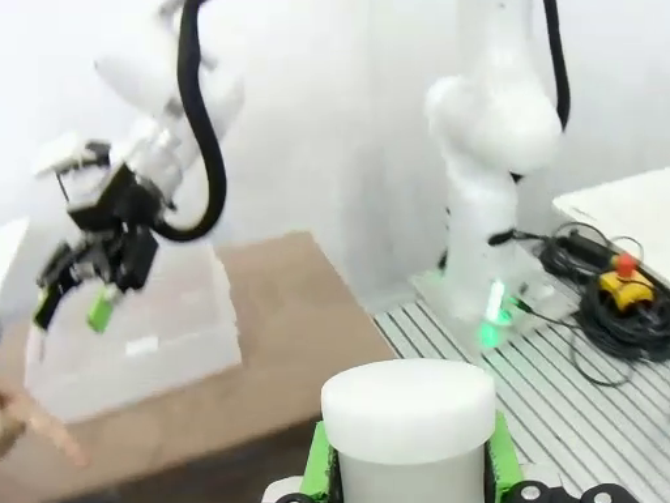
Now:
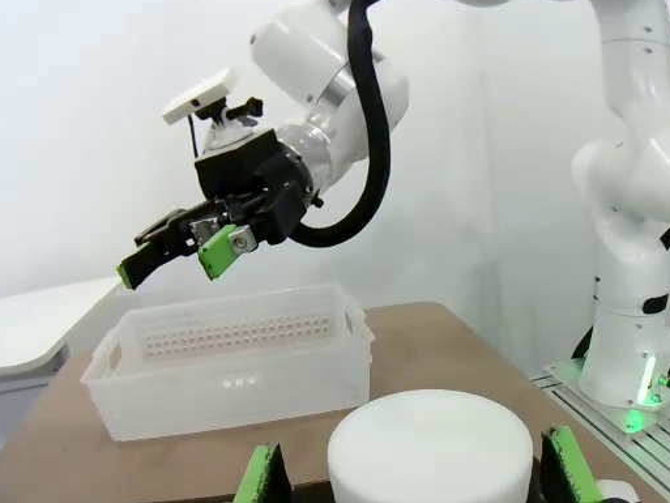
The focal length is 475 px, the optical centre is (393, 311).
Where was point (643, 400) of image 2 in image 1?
[494, 317]
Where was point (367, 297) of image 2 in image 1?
[256, 198]
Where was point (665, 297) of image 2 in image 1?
[510, 231]
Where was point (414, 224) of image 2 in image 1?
[296, 124]
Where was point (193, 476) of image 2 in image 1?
[118, 450]
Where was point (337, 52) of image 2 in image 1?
[171, 71]
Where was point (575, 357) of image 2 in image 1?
[438, 268]
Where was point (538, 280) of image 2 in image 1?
[423, 166]
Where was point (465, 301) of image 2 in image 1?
[352, 190]
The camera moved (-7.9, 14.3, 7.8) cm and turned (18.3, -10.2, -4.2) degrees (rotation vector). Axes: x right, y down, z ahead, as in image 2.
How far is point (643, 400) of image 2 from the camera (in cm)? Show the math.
Same point in image 1: (494, 317)
Lens distortion: too large to triangulate
Estimated depth: about 65.3 cm
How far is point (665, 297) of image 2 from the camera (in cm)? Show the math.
Same point in image 1: (510, 231)
Lens distortion: too large to triangulate
Estimated depth: about 62.9 cm
